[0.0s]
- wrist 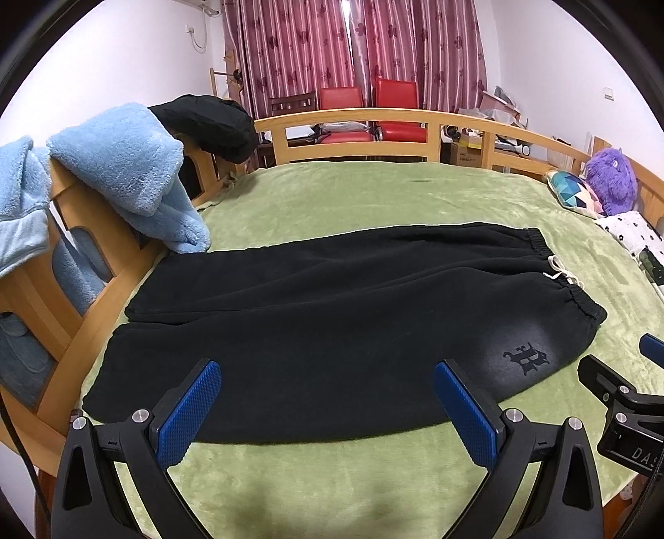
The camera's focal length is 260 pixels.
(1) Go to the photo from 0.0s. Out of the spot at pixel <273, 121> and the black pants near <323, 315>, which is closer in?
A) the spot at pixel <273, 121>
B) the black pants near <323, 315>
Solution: B
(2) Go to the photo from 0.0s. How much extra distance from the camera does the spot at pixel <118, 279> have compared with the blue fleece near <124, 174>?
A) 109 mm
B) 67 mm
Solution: A
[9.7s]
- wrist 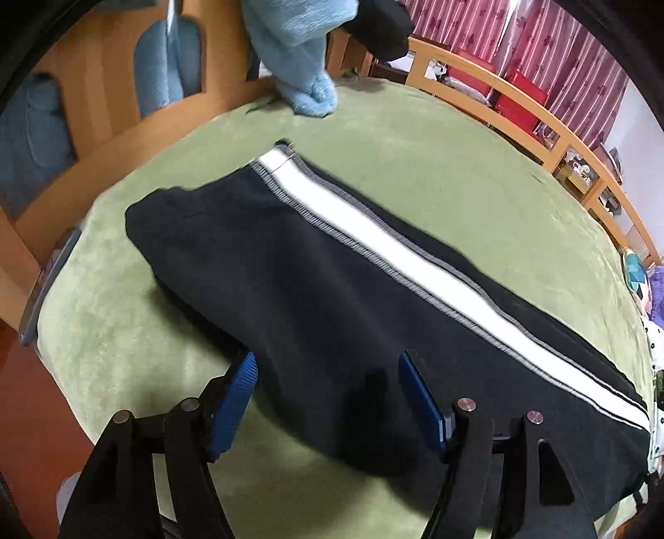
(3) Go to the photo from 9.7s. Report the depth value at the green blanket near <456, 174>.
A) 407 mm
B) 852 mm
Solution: A
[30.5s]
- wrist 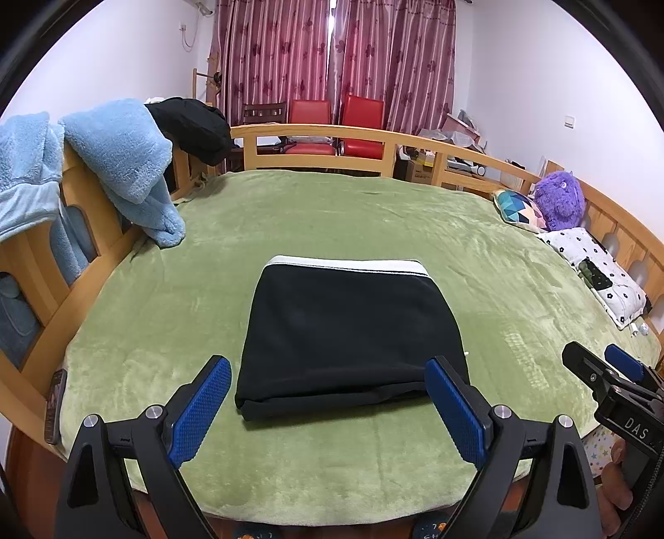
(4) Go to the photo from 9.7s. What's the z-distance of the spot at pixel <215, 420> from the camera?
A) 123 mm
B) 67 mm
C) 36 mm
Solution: B
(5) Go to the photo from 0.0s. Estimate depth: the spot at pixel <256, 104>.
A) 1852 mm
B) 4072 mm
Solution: A
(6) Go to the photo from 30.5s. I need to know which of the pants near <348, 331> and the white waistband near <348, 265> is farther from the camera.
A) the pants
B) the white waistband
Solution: B
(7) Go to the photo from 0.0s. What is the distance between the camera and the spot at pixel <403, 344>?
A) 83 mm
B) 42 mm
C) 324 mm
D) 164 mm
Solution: C
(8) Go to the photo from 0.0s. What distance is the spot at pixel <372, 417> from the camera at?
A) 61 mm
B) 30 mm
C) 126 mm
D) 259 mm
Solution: D
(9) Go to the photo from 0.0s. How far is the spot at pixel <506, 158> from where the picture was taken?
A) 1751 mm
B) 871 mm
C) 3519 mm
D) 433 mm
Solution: B
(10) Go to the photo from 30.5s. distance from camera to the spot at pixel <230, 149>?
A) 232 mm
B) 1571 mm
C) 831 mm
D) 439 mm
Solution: C
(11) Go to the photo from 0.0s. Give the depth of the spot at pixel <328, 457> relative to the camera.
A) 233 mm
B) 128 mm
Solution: A
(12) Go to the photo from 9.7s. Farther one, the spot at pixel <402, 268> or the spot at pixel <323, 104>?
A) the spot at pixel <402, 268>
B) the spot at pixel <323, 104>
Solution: B
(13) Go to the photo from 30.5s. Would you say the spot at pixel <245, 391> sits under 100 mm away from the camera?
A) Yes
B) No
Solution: B
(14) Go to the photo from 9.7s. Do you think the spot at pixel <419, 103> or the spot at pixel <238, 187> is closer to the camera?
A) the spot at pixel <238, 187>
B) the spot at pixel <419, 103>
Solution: A
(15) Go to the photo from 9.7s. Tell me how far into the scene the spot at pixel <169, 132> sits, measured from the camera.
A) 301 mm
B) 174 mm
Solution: A
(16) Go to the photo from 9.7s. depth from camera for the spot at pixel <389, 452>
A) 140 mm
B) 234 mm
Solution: A
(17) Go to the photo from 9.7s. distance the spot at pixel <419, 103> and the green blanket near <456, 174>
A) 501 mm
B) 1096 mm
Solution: A
